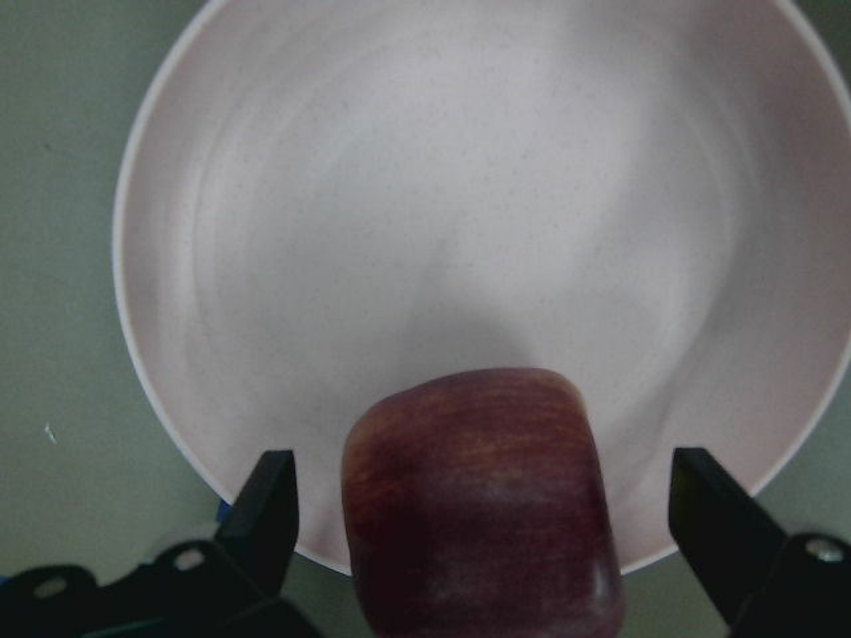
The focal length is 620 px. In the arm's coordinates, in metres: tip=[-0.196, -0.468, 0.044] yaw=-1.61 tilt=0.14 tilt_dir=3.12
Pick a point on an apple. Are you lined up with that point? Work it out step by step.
Apple: at (480, 531)
Where the gripper would land: (481, 467)
Gap right in the picture ≈ -0.001 m
Gap up in the picture ≈ 0.004 m
Picture right, in the arm's axes = (cos(yaw), sin(yaw)) = (cos(-1.61), sin(-1.61)) = (-0.039, -0.999)
Picture up, in the arm's axes = (-sin(yaw), cos(yaw)) = (0.999, -0.039)
Move = gap right · picture right + gap up · picture up = -0.001 · (-0.039, -0.999) + 0.004 · (0.999, -0.039) = (0.004, 0.001) m
Target = tip + move = (-0.196, -0.468) + (0.004, 0.001) = (-0.192, -0.467) m
Length of the move = √(0.004² + 0.001²) = 0.004 m
Lined up (within 0.02 m)? 0.004 < 0.02, so yes
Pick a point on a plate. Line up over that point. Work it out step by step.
Plate: at (382, 196)
Where the gripper would land: (481, 467)
Gap right in the picture ≈ -0.026 m
Gap up in the picture ≈ 0.064 m
Picture right, in the arm's axes = (cos(yaw), sin(yaw)) = (cos(-1.61), sin(-1.61)) = (-0.039, -0.999)
Picture up, in the arm's axes = (-sin(yaw), cos(yaw)) = (0.999, -0.039)
Move = gap right · picture right + gap up · picture up = -0.026 · (-0.039, -0.999) + 0.064 · (0.999, -0.039) = (0.065, 0.023) m
Target = tip + move = (-0.196, -0.468) + (0.065, 0.023) = (-0.131, -0.445) m
Length of the move = √(0.065² + 0.023²) = 0.069 m
Already lined up (within 0.02 m)? 0.069 ≥ 0.02, so no
